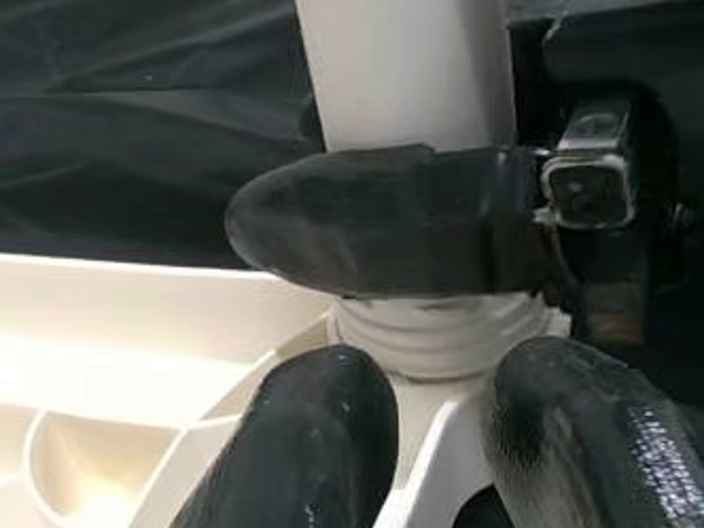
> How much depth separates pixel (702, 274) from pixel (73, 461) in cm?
Approximately 6.4 cm
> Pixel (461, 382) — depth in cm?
Approximately 16.7 cm
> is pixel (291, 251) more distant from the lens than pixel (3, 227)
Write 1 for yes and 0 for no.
0
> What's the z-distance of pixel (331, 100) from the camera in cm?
Approximately 15.4 cm
